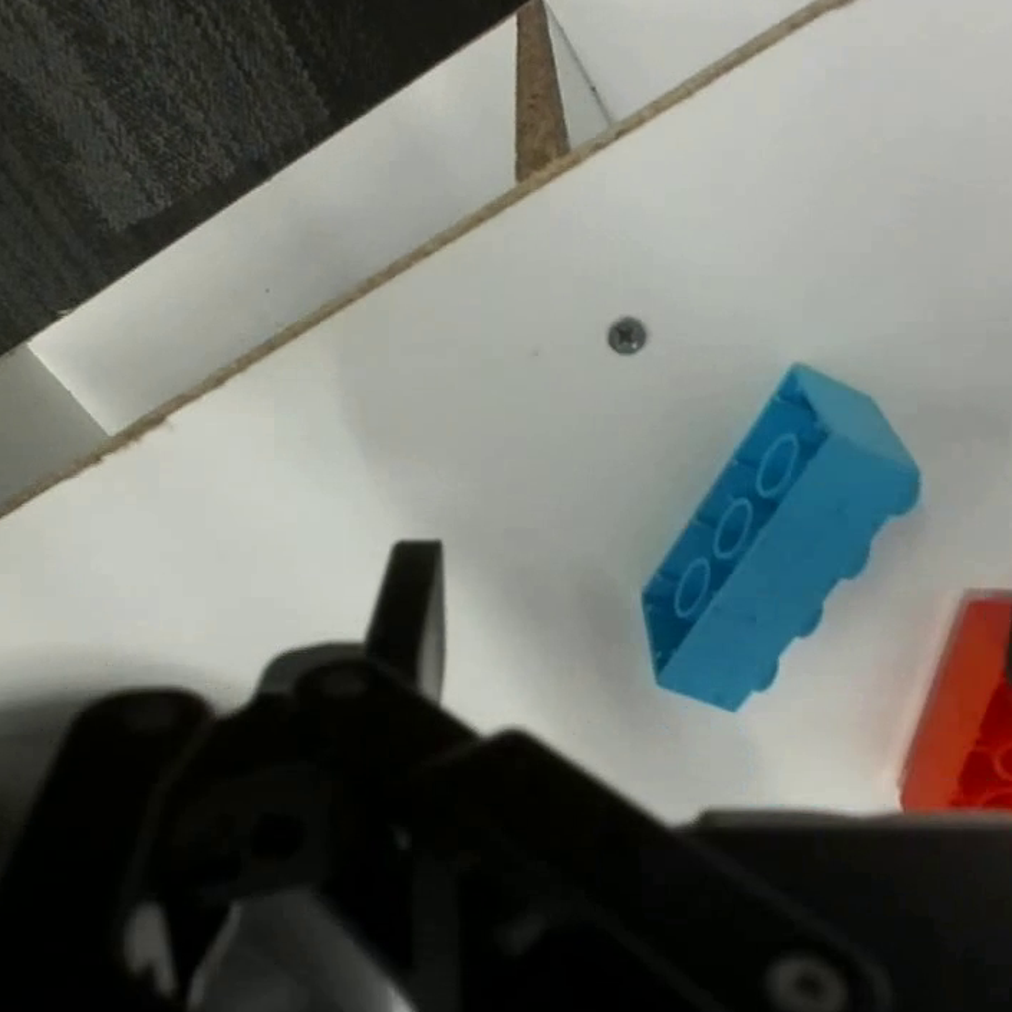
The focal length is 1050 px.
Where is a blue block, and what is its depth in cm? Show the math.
Location: (793, 560)
Edge pixels: (681, 696), (874, 402)
Size in the image = sqrt((874 - 681)**2 + (696 - 402)**2) = 352 px
Real size ~ 7.0 cm
Depth = focal length * real size / size in the image = 1050 * 7.0 / 352 = 20.9 cm
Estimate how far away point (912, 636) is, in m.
0.246
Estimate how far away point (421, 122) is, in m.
0.478
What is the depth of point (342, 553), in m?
0.234
